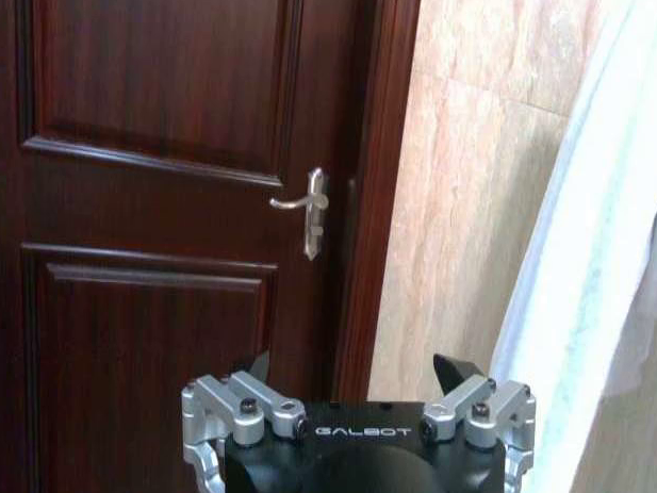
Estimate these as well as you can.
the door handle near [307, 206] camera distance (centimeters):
75.8
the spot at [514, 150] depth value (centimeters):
77.3
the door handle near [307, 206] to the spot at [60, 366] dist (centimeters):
55.3
